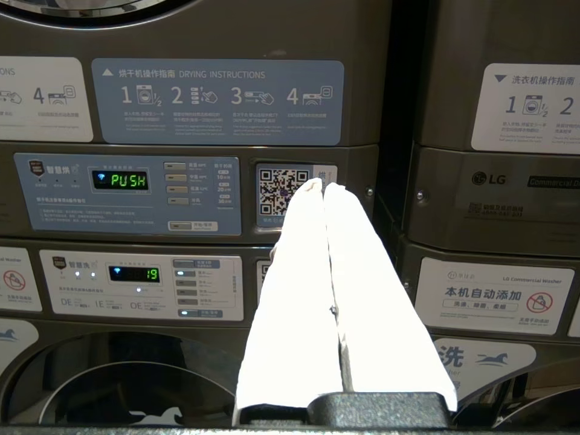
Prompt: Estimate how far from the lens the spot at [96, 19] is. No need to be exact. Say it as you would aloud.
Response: Forty-three centimetres.

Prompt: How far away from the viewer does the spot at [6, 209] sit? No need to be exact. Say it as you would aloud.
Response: Fifty-two centimetres.

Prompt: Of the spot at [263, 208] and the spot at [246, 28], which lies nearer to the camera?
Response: The spot at [246, 28].

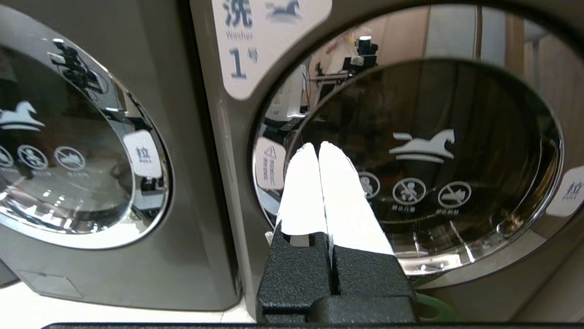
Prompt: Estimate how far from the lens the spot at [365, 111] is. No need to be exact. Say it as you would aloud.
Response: Forty-three centimetres.

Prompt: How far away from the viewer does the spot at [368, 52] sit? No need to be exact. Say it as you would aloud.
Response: Thirty-seven centimetres.

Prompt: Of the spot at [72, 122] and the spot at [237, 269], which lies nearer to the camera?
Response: The spot at [72, 122].

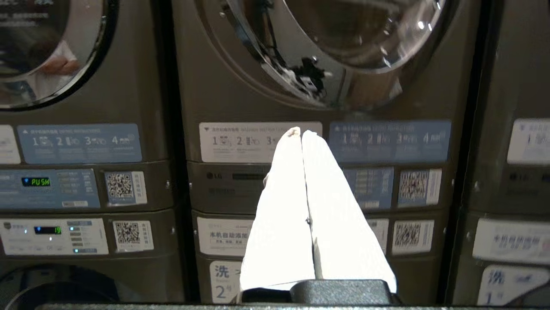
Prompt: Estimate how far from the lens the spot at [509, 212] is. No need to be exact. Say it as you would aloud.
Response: Sixty-seven centimetres.

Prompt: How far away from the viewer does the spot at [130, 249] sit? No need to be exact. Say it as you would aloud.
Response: Seventy-five centimetres.

